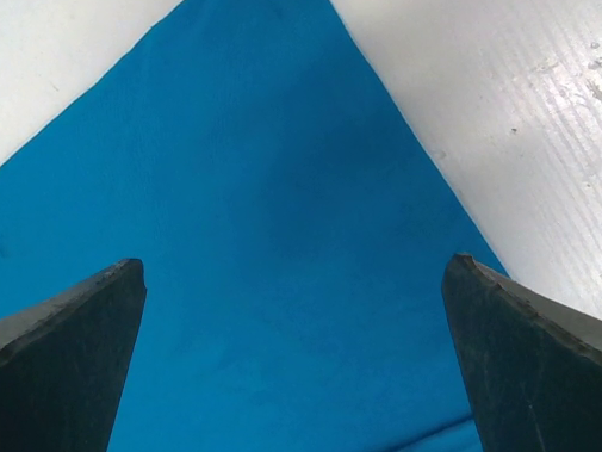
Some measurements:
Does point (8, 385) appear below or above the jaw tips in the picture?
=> below
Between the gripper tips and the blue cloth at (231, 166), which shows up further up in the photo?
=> the blue cloth at (231, 166)
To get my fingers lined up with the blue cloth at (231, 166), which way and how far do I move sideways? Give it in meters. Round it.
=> 0.03 meters to the left
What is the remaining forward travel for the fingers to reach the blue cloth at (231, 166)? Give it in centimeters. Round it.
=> 9 centimeters
